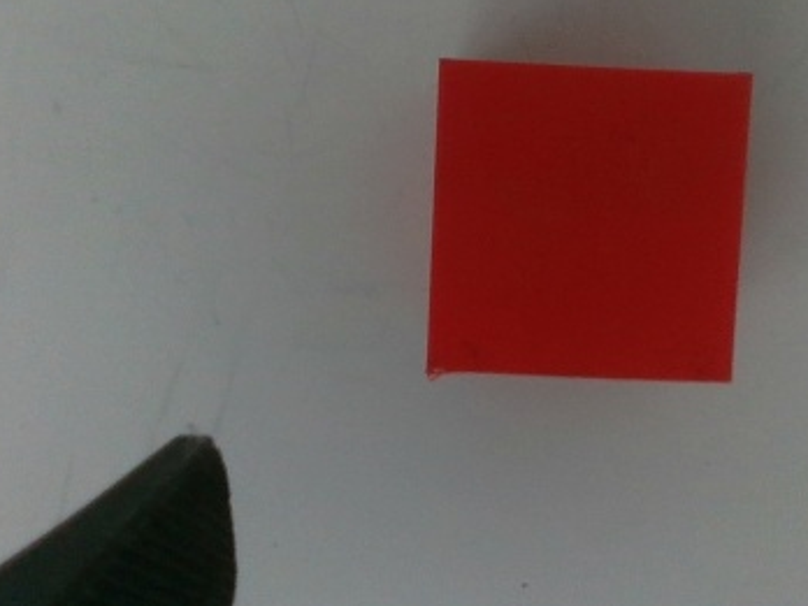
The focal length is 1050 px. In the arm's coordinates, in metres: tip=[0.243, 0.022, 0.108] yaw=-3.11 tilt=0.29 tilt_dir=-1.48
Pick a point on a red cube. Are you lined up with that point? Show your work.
Red cube: at (590, 152)
Going straight down, the gripper lands at: (536, 359)
Offset right in the image ≈ 0.007 m
Offset up in the image ≈ 0.042 m
Image right, in the arm's axes = (cos(yaw), sin(yaw)) = (cos(-3.11), sin(-3.11)) = (-1.000, -0.032)
Image up, in the arm's axes = (-sin(yaw), cos(yaw)) = (0.032, -1.000)
Move = offset right × image right + offset up × image up = 0.007 × (-1.000, -0.032) + 0.042 × (0.032, -1.000) = (-0.006, -0.042) m
Goal = tip + move = (0.243, 0.022) + (-0.006, -0.042) = (0.237, -0.020) m
Length of the move = √((-0.006)² + (-0.042)²) = 0.042 m
Lined up (within 0.02 m)? 0.042 ≥ 0.02, so no
